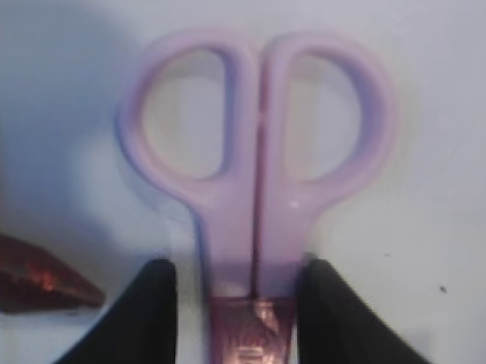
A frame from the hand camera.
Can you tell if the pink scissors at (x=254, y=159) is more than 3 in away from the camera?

yes

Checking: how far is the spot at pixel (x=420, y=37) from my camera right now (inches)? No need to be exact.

4 in

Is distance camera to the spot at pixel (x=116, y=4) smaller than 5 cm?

no

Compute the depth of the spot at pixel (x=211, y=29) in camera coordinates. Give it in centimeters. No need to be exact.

10 cm

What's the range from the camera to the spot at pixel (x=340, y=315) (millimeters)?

95 mm

